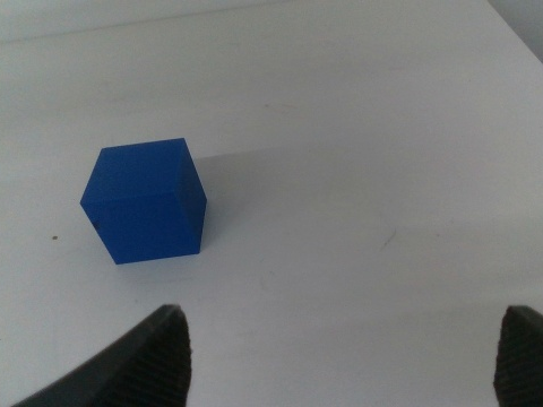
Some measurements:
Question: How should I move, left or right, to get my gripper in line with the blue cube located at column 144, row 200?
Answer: Left.

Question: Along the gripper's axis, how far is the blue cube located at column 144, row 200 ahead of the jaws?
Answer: Approx. 0.158m.

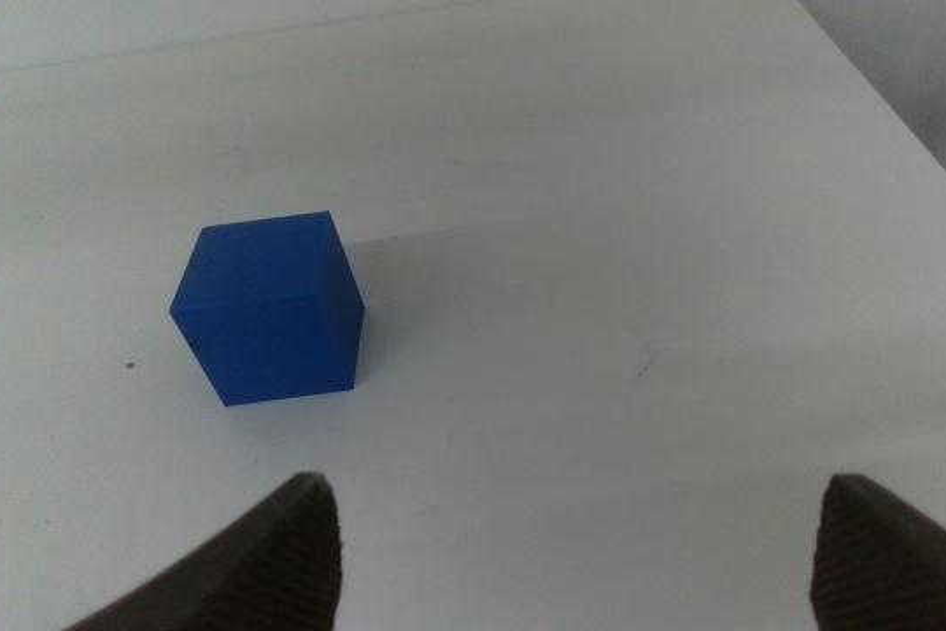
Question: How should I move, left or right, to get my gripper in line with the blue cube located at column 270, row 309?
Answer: Left.

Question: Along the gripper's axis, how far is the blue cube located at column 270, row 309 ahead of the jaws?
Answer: Approx. 0.160m.

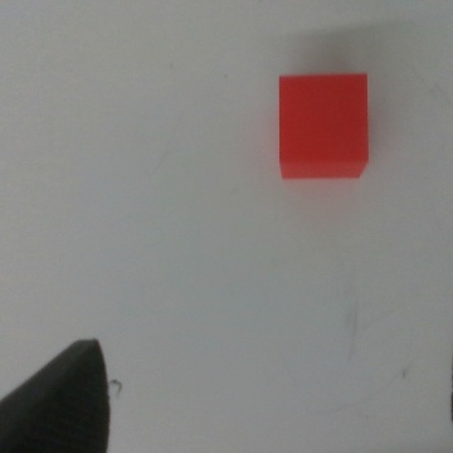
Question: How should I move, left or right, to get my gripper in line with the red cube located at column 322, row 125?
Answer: Right.

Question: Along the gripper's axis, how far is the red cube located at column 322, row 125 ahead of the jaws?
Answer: Approx. 0.202m.

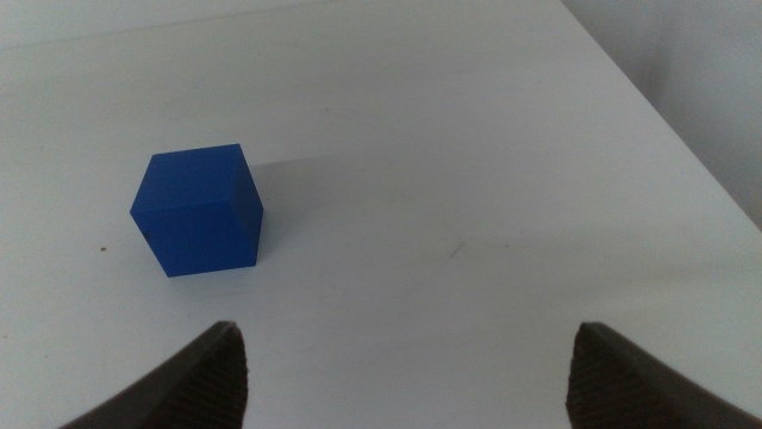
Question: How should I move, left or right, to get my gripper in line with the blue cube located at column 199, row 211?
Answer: Left.

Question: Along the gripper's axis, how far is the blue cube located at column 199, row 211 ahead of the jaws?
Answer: Approx. 0.159m.

